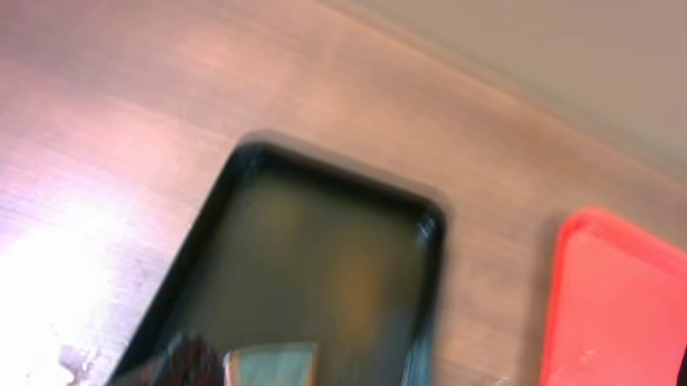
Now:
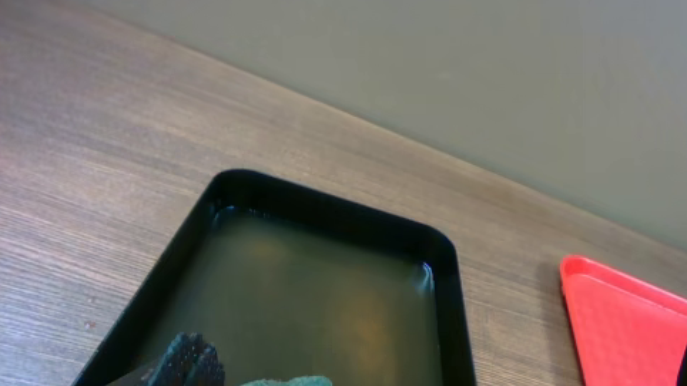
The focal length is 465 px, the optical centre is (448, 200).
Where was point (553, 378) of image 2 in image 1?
[519, 341]
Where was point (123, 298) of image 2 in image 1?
[162, 261]
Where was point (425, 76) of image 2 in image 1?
[463, 0]
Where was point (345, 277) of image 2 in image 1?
[348, 238]
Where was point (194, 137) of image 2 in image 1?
[226, 80]
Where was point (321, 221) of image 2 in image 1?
[330, 184]
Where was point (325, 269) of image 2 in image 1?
[331, 231]
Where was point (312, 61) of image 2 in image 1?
out of view
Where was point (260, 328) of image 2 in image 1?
[268, 290]
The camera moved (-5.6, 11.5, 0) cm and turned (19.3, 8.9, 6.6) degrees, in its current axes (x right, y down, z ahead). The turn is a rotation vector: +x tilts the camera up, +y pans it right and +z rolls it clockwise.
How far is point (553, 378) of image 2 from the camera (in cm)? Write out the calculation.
Match in image 1: (519, 341)
Lens distortion: small
With the camera's turn undone = (519, 341) rotated by (-19.3, -8.9, -6.6) degrees = (480, 528)
Parallax in y = 528 − 378 = 150 px
Pixels from centre = 528 − 200 = 328 px
Depth = (focal length × move down − pixels from centre × move ahead) / parallax = (465 × 11.5 − 328 × 0) / 150 = (5347.5 − 0) / 150 = 5347.5 / 150 = 35.6 cm
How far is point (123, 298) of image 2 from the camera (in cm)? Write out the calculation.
Match in image 1: (162, 261)
Lens distortion: small
With the camera's turn undone = (162, 261) rotated by (-19.3, -8.9, -6.6) degrees = (23, 504)
Parallax in y = 504 − 298 = 206 px
Pixels from centre = 504 − 200 = 304 px
Depth = (focal length × move down − pixels from centre × move ahead) / parallax = (465 × 11.5 − 304 × 0) / 206 = (5347.5 − 0) / 206 = 5347.5 / 206 = 26.0 cm
